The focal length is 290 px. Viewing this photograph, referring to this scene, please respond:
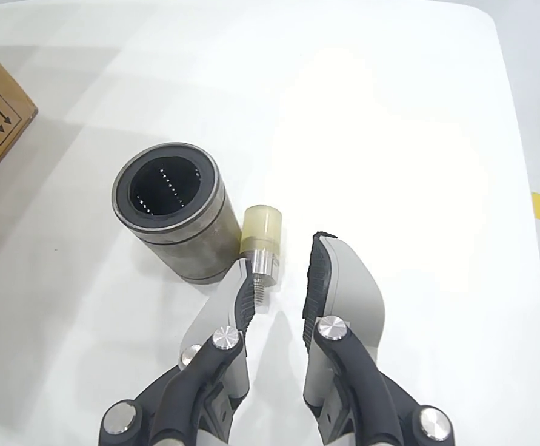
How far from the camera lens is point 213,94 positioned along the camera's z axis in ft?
0.90

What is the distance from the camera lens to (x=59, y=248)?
212 millimetres

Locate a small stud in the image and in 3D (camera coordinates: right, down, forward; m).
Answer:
(260, 245), at (-0.005, 0.015, 0.172)

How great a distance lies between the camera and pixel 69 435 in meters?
0.15

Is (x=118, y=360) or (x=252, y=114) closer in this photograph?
(x=118, y=360)

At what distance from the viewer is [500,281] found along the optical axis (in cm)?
17.4

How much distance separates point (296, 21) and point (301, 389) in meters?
0.34

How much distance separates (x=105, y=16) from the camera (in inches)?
14.23

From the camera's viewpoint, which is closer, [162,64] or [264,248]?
[264,248]

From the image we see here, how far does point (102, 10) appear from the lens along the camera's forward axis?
0.37 m

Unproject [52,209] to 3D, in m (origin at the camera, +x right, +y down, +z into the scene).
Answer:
(-0.167, -0.009, 0.230)

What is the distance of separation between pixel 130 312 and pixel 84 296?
3.6 cm

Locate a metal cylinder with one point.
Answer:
[173,210]

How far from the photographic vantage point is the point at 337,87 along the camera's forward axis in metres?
0.27

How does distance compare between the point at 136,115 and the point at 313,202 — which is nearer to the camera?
the point at 313,202

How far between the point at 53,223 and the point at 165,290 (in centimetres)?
11.0

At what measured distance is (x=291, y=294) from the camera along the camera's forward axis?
0.18 m

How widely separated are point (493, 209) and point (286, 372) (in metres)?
0.18

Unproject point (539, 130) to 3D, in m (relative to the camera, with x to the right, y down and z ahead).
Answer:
(0.981, -0.337, 1.019)
